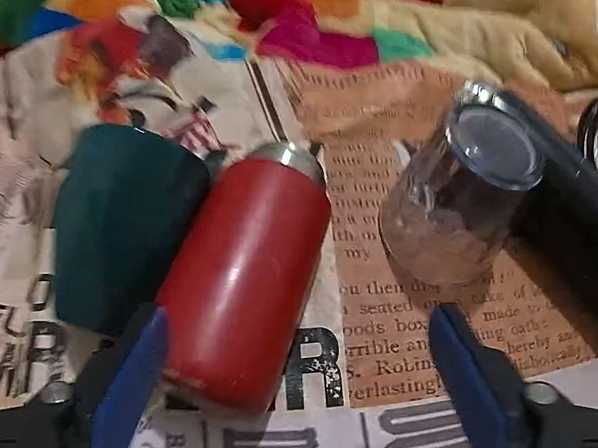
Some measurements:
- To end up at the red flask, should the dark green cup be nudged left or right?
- Right
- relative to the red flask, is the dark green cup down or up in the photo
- Up
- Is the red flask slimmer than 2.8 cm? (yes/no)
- No
